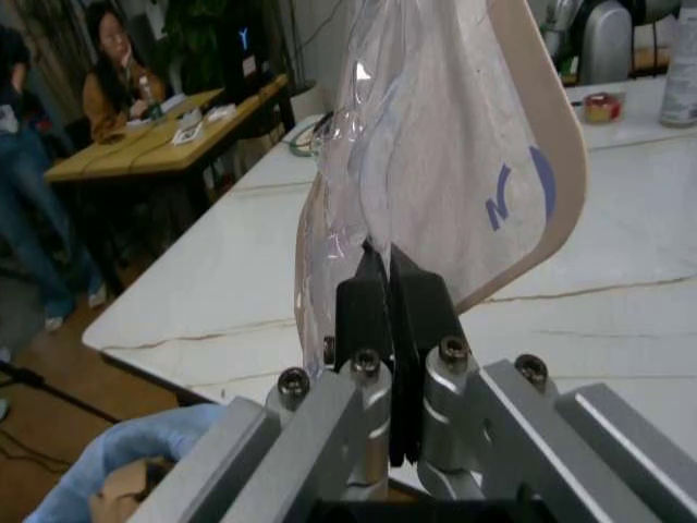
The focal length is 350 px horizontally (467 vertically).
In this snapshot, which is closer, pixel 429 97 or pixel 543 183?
pixel 543 183

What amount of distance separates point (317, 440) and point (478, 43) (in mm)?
106

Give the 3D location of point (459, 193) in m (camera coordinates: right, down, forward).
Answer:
(0.043, -0.019, 0.130)

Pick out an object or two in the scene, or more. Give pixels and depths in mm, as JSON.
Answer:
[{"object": "pack", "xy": [457, 163], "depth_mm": 129}]

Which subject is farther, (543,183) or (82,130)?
(82,130)

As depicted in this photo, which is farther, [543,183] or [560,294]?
[560,294]

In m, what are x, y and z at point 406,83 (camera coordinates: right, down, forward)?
(0.025, -0.053, 0.139)

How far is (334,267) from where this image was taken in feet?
0.51

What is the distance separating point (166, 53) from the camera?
2.58m

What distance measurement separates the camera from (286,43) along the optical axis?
2698mm

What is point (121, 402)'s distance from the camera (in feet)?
5.32

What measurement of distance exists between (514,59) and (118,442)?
14.65 inches

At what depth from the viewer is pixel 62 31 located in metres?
2.89

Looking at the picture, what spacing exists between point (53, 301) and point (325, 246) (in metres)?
2.61

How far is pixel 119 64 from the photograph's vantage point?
200.7cm

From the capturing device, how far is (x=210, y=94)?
6.449ft

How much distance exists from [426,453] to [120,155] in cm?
181.2

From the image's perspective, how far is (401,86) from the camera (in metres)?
0.14
